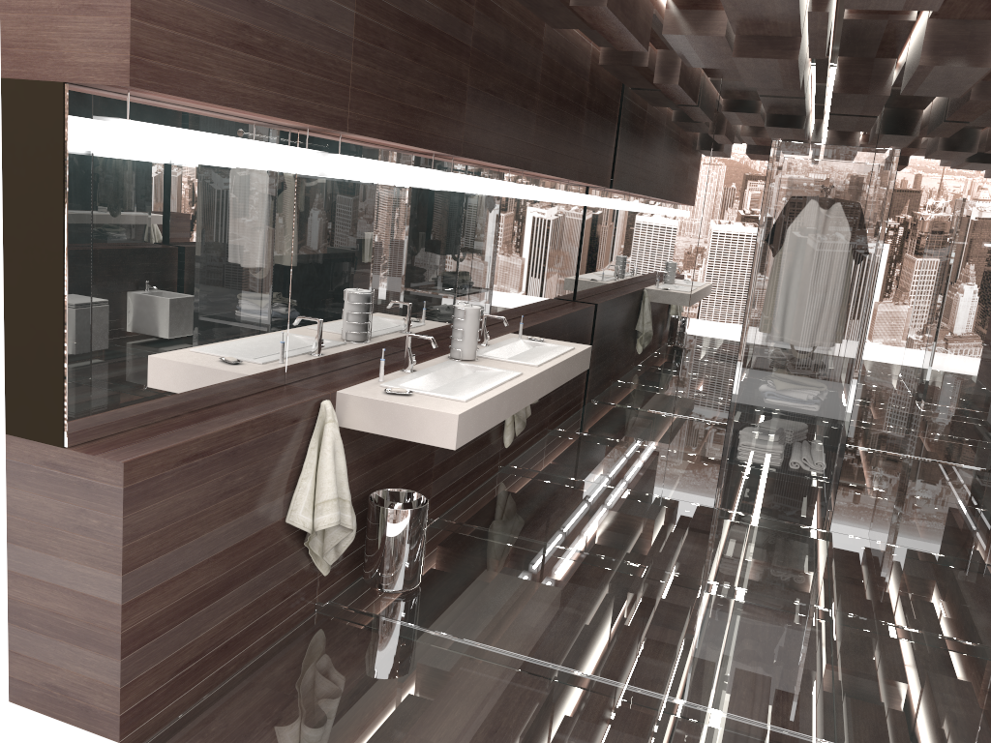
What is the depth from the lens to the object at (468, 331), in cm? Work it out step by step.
Edges: (468, 303), (462, 360)
Actual span parallel to the image plane ≈ 26.8 cm
Span in the image = √((468 − 462)² + (360 − 303)²) = 57 px
Focal length ≈ 860 px
Distance = focal length × actual span ÷ span in the image = 860 × 26.8 ÷ 57 = 404.4 cm
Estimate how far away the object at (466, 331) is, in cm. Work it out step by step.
Edges: (469, 302), (463, 360)
Actual span parallel to the image plane ≈ 27.2 cm
Span in the image = √((469 − 463)² + (360 − 302)²) = 58 px
Distance = focal length × actual span ÷ span in the image = 860 × 27.2 ÷ 58 = 403.3 cm
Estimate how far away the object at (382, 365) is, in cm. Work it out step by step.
Edges: (383, 348), (381, 382)
Actual span parallel to the image plane ≈ 13.4 cm
Span in the image = √((383 − 381)² + (382 − 348)²) = 34 px
Distance = focal length × actual span ÷ span in the image = 860 × 13.4 ÷ 34 = 338.9 cm
